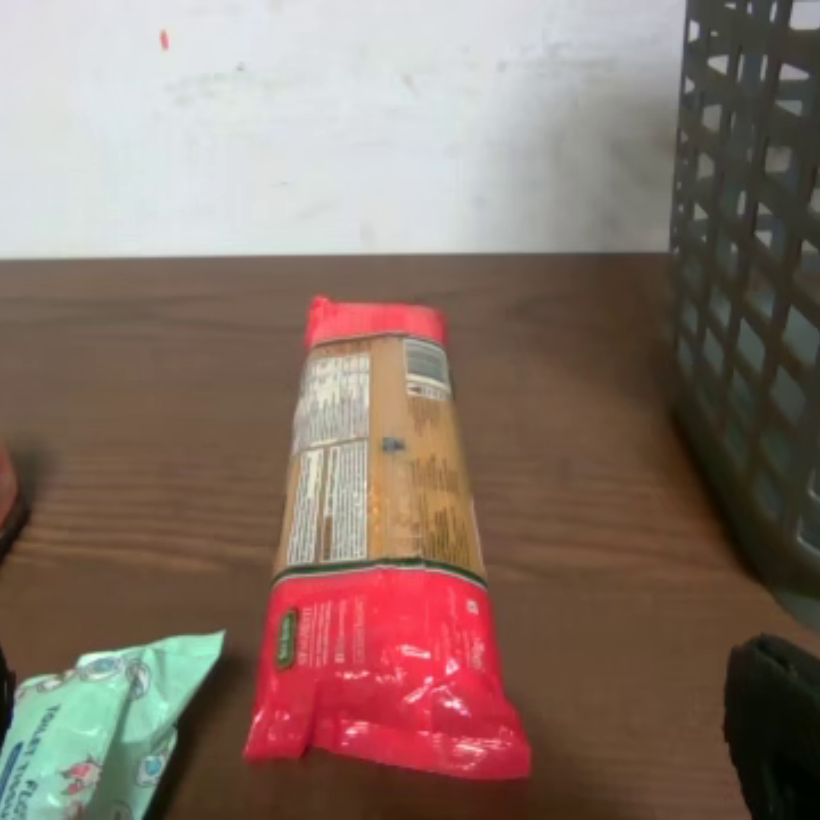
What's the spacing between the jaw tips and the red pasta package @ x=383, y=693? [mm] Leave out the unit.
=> 161
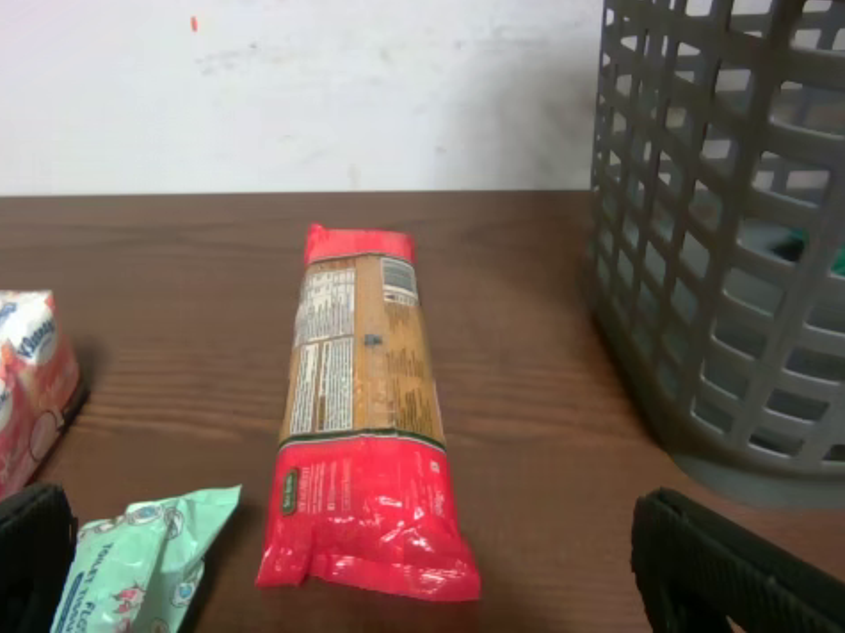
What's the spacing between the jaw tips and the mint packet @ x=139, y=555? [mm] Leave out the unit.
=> 155
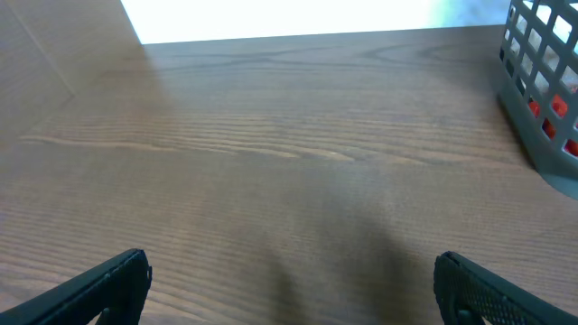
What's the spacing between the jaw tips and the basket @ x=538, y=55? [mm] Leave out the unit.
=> 295
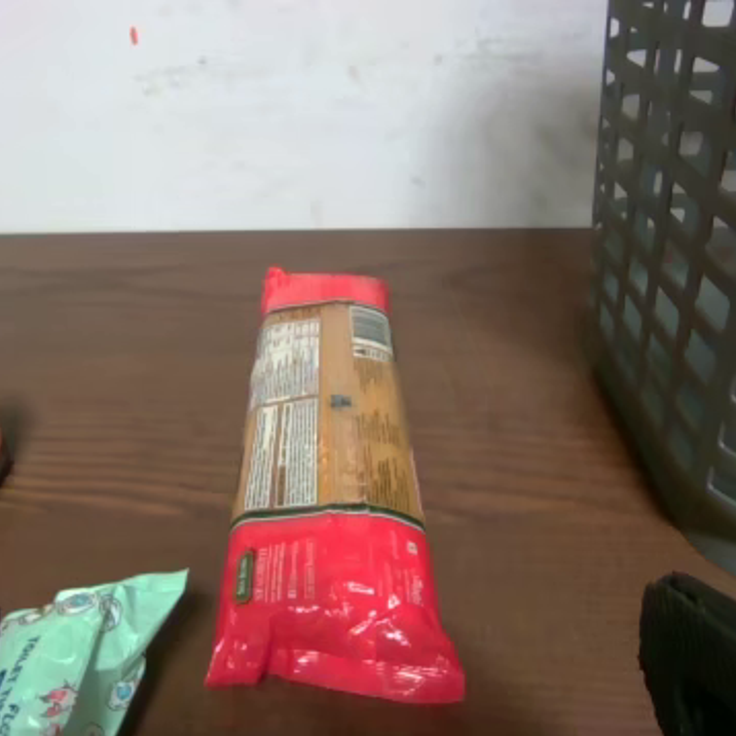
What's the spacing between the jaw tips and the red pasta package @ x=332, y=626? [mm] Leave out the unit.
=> 160
